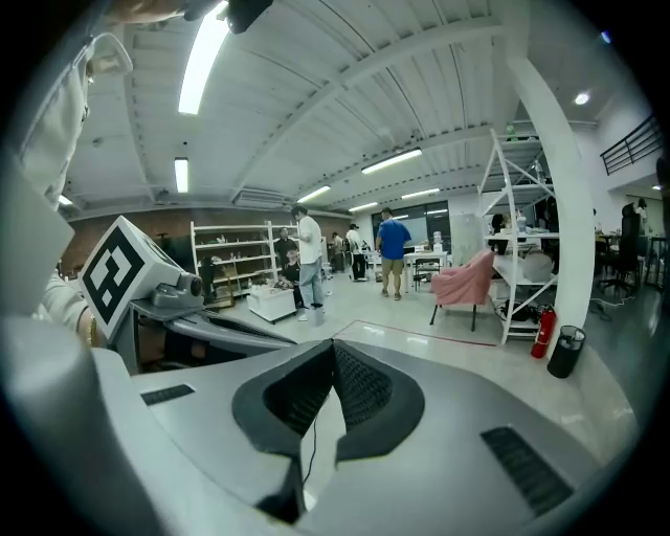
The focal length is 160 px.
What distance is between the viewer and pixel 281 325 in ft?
7.044

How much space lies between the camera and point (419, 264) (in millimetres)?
3191

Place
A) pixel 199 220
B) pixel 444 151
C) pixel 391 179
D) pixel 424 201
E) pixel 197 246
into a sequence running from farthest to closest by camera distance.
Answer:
1. pixel 424 201
2. pixel 391 179
3. pixel 199 220
4. pixel 197 246
5. pixel 444 151

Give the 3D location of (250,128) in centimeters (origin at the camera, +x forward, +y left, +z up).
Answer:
(165.3, 119.3, 193.4)

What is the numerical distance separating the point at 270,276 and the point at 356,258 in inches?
99.31

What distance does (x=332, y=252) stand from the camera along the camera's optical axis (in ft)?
20.146

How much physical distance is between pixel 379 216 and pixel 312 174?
118.17 inches

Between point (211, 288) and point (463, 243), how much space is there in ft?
22.769

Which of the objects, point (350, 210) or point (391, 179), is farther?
point (350, 210)

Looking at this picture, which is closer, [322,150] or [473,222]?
[322,150]

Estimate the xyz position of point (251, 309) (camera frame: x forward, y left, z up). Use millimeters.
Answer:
(2662, 1538, -800)

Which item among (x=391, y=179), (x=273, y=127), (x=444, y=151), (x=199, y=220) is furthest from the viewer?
(x=391, y=179)

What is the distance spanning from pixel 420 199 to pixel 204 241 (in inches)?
269.13

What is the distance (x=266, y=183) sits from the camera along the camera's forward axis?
3.568 metres

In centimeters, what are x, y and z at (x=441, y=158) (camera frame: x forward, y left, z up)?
(286.6, -244.7, 248.8)

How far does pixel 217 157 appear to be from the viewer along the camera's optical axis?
6.714 ft

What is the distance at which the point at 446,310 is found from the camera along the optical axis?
192.7cm

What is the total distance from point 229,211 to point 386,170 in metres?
4.398

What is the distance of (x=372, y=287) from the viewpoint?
3703mm

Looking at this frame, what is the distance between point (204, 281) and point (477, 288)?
13.113 feet

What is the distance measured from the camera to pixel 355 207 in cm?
549.8

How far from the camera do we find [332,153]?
8.899ft

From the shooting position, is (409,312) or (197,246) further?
(197,246)
